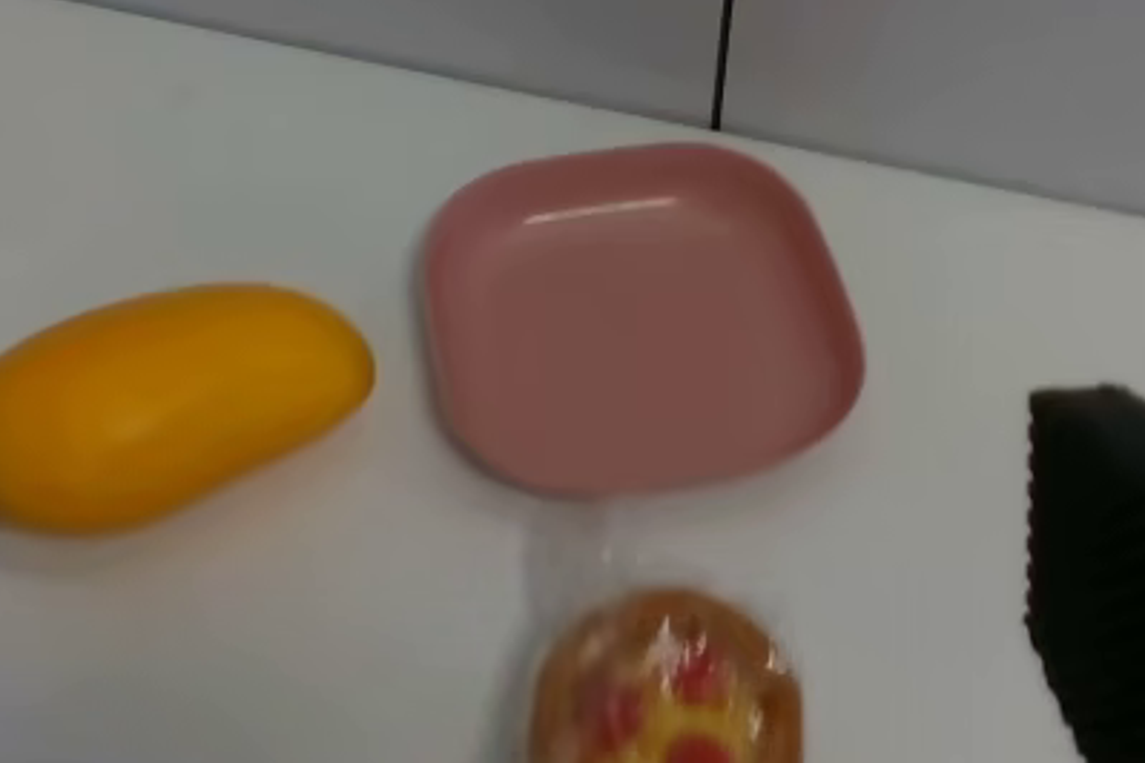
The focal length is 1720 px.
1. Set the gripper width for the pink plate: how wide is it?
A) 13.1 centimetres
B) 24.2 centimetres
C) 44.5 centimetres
A
